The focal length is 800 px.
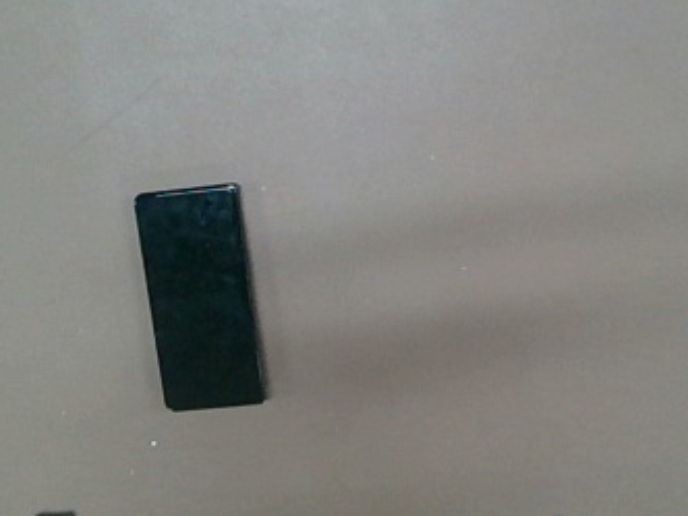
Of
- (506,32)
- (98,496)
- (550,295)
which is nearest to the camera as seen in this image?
(506,32)

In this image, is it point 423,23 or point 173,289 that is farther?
point 173,289

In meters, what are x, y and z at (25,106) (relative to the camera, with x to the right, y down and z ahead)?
(-0.214, -0.102, 0.547)

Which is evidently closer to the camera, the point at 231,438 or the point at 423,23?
the point at 423,23

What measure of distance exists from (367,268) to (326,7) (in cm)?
17.8

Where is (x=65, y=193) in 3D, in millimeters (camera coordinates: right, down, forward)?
(-191, -44, 558)

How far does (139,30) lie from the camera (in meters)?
0.533

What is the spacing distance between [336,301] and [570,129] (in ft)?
0.653

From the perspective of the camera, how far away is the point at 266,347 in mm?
575

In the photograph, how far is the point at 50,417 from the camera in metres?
0.592

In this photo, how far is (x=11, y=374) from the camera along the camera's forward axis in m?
0.586

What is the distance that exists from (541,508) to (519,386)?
0.097m

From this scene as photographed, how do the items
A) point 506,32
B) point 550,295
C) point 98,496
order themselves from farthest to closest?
1. point 98,496
2. point 550,295
3. point 506,32

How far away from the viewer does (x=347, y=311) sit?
0.567 metres

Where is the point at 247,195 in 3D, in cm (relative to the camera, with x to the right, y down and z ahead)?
(-6.6, -4.3, 55.3)

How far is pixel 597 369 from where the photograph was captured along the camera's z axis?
0.566 meters

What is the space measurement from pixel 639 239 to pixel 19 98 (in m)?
0.433

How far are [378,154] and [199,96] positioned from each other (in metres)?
0.126

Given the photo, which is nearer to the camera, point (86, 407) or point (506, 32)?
point (506, 32)

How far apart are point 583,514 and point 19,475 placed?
1.371 ft

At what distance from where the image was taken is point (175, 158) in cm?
55.0

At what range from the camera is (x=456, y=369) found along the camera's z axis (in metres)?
0.571

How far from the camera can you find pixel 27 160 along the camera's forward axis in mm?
554
